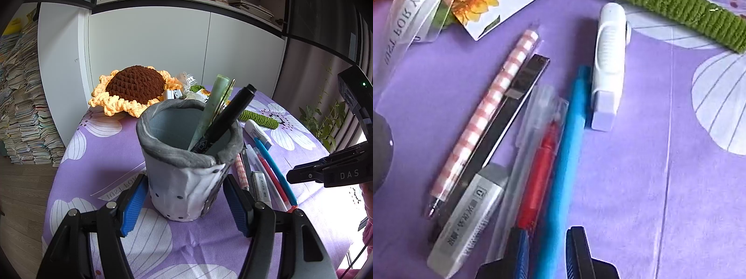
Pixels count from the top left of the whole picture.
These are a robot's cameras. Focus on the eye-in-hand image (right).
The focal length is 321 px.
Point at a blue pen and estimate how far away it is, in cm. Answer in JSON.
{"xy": [562, 172], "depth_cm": 15.0}
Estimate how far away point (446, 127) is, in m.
0.186
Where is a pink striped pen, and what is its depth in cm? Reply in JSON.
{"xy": [490, 111], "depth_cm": 17.7}
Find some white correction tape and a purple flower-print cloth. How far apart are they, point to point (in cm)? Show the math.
White correction tape: at (608, 62), depth ≈ 15.6 cm
Purple flower-print cloth: at (708, 162), depth ≈ 15.1 cm
Difference across the image ≈ 7.3 cm
Depth difference = 15.6 − 15.1 = 0.5 cm
Straight-line distance = √(difference across the image² + depth difference²) = √(7.3² + 0.5²) = 7.3 cm
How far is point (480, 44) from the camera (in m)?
0.206
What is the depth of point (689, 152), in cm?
15.5
